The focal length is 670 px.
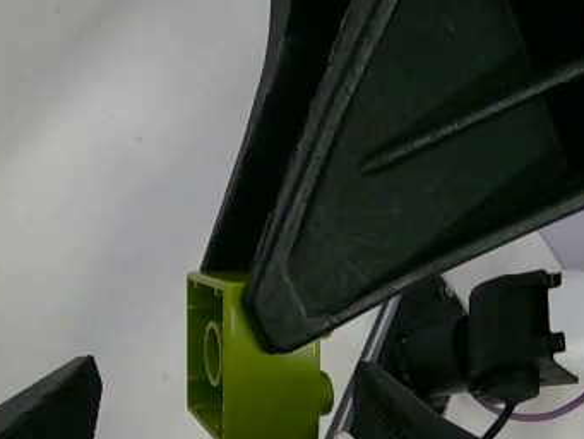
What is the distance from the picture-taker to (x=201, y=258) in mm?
466

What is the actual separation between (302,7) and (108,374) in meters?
0.291

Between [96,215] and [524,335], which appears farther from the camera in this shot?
[524,335]

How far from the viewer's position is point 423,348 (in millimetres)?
541

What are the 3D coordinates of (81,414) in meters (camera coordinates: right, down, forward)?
(-0.044, 0.040, 0.133)

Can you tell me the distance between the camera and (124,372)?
397 mm

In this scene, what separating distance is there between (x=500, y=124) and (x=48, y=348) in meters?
0.311

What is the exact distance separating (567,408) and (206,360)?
73.0cm

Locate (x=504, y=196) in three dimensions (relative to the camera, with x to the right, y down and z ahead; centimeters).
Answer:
(3.9, -0.4, 12.9)

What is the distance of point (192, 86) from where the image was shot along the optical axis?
51.2 cm

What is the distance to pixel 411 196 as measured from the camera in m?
0.123

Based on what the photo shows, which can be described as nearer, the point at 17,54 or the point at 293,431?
the point at 293,431

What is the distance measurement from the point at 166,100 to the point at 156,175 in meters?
0.062

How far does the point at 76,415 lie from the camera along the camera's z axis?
0.129 m

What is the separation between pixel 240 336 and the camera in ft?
0.385

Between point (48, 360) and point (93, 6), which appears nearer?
point (48, 360)

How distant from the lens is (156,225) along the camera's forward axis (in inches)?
17.67

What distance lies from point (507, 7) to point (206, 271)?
3.14 inches

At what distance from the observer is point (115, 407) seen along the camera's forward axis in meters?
0.385

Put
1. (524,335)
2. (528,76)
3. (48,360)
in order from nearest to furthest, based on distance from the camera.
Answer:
(528,76)
(48,360)
(524,335)

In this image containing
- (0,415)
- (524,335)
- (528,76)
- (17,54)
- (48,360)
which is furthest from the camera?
(524,335)

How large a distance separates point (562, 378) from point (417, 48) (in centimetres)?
40.9

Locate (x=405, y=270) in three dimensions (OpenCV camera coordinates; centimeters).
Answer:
(2.0, 0.9, 12.2)
